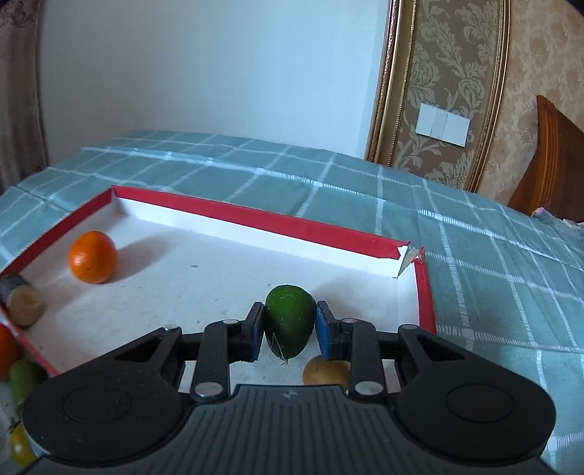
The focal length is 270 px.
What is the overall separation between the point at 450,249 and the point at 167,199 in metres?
0.31

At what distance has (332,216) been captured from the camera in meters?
0.31

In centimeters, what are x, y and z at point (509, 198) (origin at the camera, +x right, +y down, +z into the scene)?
(83.1, -17.1, 77.6)

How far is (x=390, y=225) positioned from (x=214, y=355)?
27.7 centimetres

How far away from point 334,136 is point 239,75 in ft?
1.08

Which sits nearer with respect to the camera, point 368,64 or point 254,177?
point 254,177

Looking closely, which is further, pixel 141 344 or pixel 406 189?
pixel 406 189

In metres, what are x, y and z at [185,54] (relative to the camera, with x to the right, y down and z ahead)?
(-0.302, -0.545, 0.609)

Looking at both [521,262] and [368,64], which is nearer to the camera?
[521,262]

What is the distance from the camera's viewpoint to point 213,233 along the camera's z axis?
0.803ft

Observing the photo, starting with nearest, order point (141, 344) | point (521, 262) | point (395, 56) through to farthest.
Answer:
point (141, 344)
point (521, 262)
point (395, 56)

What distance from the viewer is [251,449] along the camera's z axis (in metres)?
0.04

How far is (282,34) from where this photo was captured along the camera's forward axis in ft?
1.90

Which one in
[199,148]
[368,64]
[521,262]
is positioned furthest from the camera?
[368,64]

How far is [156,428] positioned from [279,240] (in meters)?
0.20

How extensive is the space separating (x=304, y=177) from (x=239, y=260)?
0.21m

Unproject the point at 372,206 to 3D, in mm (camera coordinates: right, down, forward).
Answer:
(107, -48, 343)

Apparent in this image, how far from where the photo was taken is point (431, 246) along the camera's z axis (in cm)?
27.8

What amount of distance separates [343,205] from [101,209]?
0.29 meters

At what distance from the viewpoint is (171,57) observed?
610 millimetres

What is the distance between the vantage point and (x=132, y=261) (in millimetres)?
207

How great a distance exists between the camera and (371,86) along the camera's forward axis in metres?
0.63

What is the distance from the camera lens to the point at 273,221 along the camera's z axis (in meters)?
0.23
